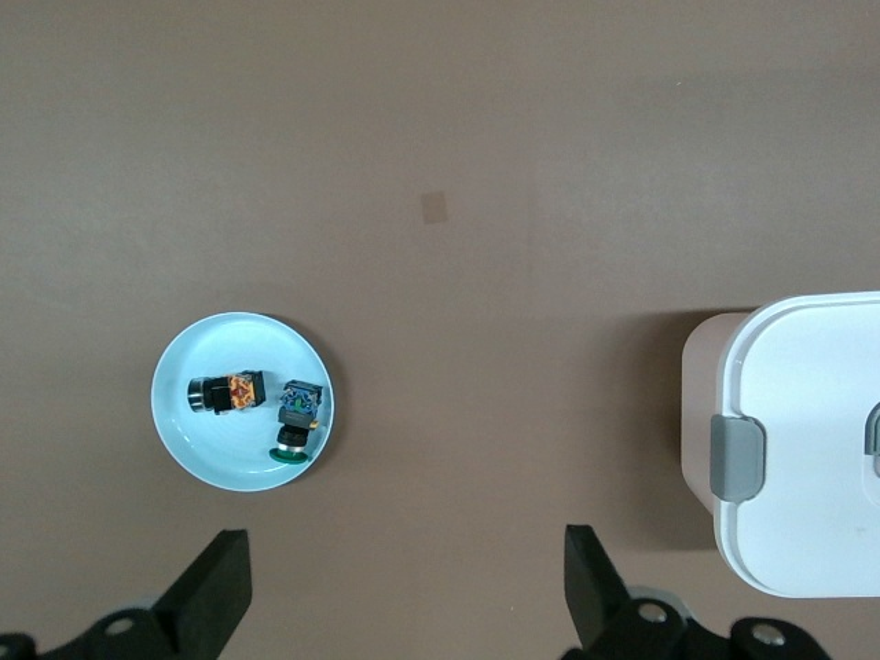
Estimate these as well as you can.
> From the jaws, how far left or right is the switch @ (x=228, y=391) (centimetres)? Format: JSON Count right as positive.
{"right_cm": -20.1}
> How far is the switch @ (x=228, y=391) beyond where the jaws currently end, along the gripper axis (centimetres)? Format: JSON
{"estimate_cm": 35.3}
